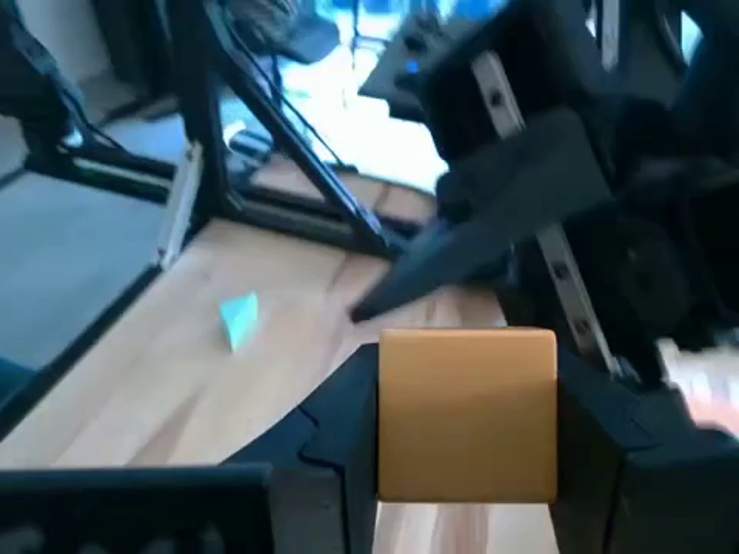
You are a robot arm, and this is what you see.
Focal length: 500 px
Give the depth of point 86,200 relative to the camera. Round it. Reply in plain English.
Point 86,200 sits 200 centimetres from the camera.

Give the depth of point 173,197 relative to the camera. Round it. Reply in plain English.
Point 173,197 sits 61 centimetres from the camera.

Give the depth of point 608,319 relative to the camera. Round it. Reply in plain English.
Point 608,319 sits 17 centimetres from the camera.

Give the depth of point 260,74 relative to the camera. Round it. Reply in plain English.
Point 260,74 sits 54 centimetres from the camera.

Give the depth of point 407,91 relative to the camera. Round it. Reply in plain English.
Point 407,91 sits 90 centimetres from the camera.

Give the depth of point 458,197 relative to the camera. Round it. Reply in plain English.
Point 458,197 sits 16 centimetres from the camera.

